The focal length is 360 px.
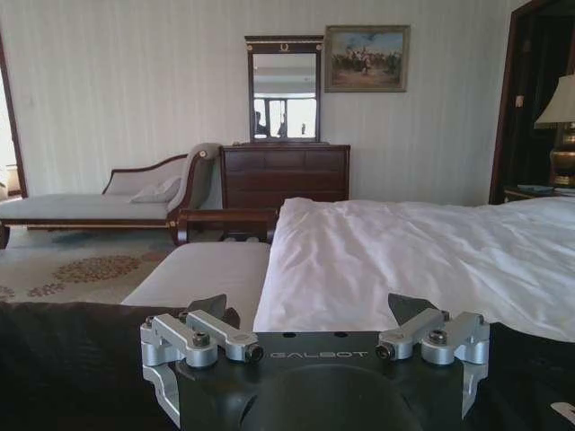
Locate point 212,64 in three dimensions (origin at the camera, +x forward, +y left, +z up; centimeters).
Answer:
(333.6, 71.8, 147.4)

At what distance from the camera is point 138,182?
339.8cm

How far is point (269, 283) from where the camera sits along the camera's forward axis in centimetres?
75.4

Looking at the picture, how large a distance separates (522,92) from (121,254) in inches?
150.44

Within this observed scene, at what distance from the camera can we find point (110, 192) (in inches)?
136.21

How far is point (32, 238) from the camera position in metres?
3.262

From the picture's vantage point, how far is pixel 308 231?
3.693 ft

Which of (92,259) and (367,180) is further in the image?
(367,180)

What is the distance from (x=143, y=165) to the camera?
11.557 ft

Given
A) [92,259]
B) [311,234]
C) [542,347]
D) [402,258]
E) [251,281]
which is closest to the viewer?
[542,347]

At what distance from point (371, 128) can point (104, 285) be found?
268.6cm

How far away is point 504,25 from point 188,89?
3.043 m

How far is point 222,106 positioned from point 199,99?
0.224m

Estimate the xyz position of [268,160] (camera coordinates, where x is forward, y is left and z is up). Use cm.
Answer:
(307.8, 17.6, 51.9)

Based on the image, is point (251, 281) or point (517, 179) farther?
point (517, 179)

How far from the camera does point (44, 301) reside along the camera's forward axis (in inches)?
78.85

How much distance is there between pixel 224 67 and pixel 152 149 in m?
1.058

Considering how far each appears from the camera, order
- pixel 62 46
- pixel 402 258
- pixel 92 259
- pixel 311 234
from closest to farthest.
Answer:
1. pixel 402 258
2. pixel 311 234
3. pixel 92 259
4. pixel 62 46

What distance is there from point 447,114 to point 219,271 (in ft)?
10.144

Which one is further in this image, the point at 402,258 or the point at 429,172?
the point at 429,172

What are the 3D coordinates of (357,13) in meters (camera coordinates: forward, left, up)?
(3.259, -0.636, 1.920)

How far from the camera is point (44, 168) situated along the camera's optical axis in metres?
3.509

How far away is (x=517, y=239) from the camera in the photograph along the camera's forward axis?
1.114 metres
